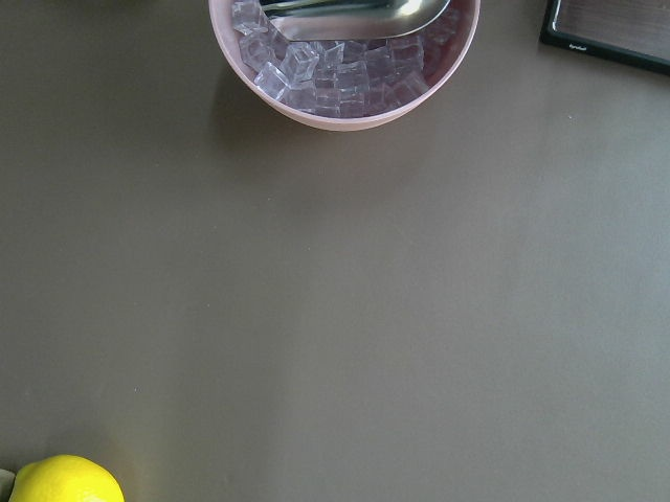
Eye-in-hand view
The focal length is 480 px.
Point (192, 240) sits 43.0 cm from the camera.
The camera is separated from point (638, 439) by 41.5 cm.
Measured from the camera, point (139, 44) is 44.8 cm away.
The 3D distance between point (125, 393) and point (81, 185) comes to 18.9 cm.
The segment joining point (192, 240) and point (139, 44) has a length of 19.0 cm.
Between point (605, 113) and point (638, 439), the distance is 29.1 cm.
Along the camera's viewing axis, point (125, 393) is 41.6 cm out.
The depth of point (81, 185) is 43.4 cm.
